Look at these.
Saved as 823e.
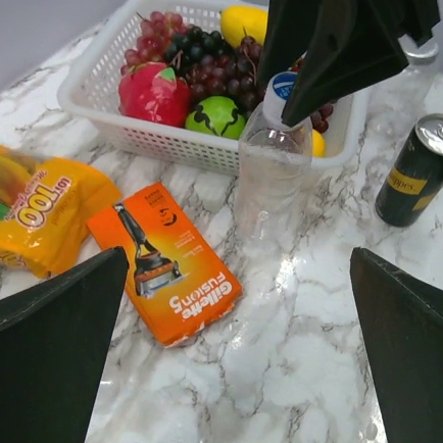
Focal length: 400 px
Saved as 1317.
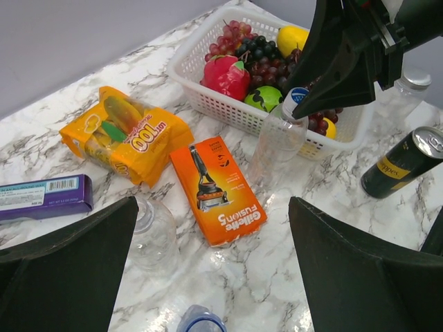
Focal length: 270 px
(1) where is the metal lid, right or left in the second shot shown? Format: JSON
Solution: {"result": "right"}
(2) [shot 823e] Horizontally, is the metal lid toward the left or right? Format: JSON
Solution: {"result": "right"}
